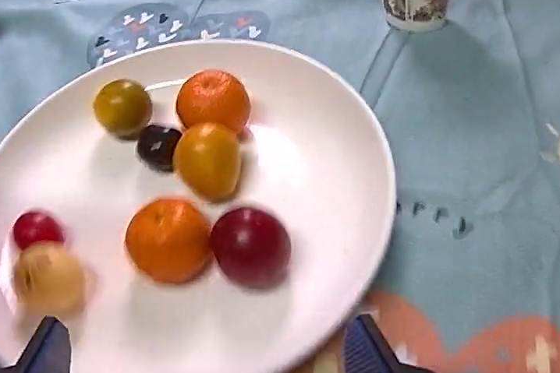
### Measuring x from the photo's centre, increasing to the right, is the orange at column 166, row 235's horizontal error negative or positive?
negative

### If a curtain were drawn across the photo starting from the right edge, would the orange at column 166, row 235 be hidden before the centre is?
no

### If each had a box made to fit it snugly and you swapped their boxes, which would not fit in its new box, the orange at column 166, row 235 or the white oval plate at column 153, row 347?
the white oval plate

